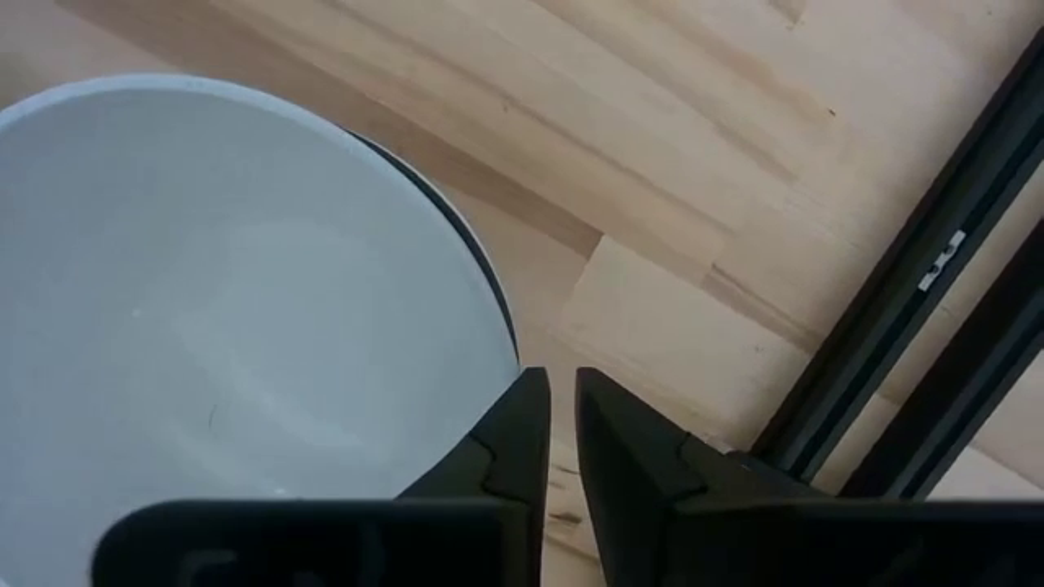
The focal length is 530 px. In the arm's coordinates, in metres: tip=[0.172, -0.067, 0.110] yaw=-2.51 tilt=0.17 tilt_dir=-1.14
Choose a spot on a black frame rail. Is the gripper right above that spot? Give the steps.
Black frame rail: at (995, 160)
Where the gripper would land: (533, 281)
Error right in the picture ≈ 0.198 m
Error up in the picture ≈ 0.054 m
Picture right, in the arm's axes = (cos(yaw), sin(yaw)) = (cos(-2.51), sin(-2.51)) = (-0.807, -0.590)
Picture up, in the arm's axes = (-sin(yaw), cos(yaw)) = (0.590, -0.807)
Move = error right · picture right + error up · picture up = 0.198 · (-0.807, -0.590) + 0.054 · (0.590, -0.807) = (-0.128, -0.160) m
New position = tip + move = (0.172, -0.067) + (-0.128, -0.160) = (0.044, -0.227) m
Distance to move = √((-0.128)² + (-0.160)²) = 0.205 m
Lined up (within 0.02 m)? 0.205 ≥ 0.02, so no
